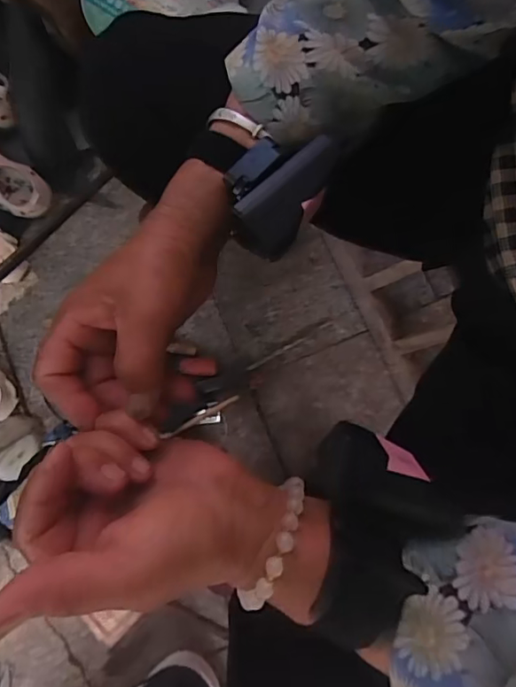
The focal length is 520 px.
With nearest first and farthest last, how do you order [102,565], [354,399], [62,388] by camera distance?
[102,565] → [62,388] → [354,399]

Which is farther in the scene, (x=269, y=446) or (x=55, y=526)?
(x=269, y=446)

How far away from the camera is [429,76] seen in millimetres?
293

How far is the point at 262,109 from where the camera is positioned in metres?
0.28

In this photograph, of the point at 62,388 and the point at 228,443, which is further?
the point at 228,443

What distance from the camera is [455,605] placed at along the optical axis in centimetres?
25.8

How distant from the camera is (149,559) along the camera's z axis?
0.23 metres

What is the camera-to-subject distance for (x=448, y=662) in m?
0.25

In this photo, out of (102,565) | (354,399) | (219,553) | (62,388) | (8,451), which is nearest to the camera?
(102,565)

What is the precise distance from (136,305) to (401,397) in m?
0.56

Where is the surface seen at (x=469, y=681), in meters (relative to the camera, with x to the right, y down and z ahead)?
(0.089, 0.141, 0.253)

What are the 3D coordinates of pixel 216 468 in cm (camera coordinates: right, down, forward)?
(-2.1, 6.0, 26.9)

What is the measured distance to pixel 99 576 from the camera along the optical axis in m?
0.22

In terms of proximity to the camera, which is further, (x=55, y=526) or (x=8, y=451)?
(x=8, y=451)

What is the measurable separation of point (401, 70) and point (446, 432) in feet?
0.84

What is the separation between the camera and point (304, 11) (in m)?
0.26

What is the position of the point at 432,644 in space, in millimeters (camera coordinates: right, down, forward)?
(74, 127, 253)

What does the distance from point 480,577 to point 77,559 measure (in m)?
0.18

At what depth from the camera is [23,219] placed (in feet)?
2.25

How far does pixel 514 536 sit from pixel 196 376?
0.49 metres

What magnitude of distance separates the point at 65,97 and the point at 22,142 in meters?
0.09

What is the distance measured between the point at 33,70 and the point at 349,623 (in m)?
0.66

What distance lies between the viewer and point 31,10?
0.60 m
